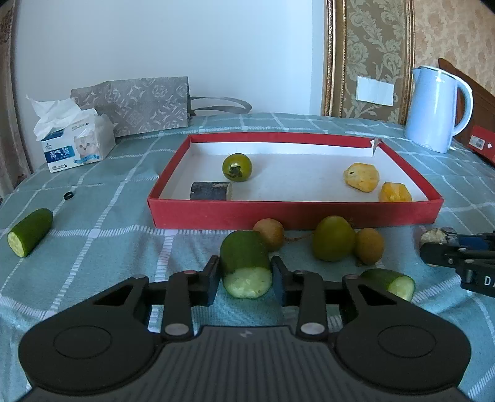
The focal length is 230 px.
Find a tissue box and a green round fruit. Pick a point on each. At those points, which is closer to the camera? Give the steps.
Tissue box: at (86, 140), depth ≈ 32.7 cm
Green round fruit: at (236, 168), depth ≈ 25.7 cm
Depths: 25.7 < 32.7
Closer: green round fruit
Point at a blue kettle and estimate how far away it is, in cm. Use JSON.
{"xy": [430, 124], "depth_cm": 45.2}
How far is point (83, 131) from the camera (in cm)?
31.9
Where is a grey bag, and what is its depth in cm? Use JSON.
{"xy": [139, 105], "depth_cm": 43.8}
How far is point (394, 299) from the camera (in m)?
0.068
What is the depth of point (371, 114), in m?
0.723
